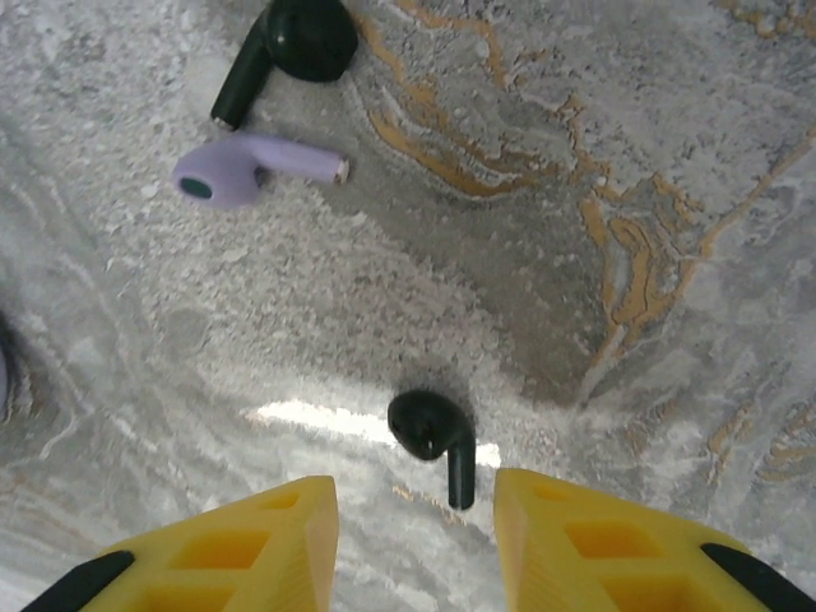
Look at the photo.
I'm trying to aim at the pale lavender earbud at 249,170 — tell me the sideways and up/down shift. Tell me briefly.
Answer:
Approximately 0.033 m left and 0.054 m up.
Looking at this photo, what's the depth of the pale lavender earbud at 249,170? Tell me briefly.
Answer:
Approximately 0.097 m.
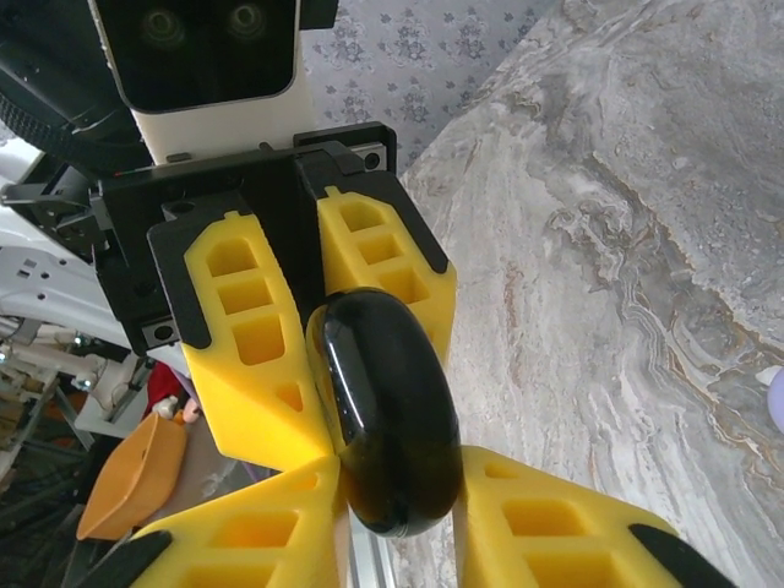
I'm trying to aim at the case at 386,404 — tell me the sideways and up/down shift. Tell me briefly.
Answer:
Approximately 0.002 m left and 0.023 m up.
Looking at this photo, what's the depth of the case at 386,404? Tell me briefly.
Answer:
Approximately 0.077 m.
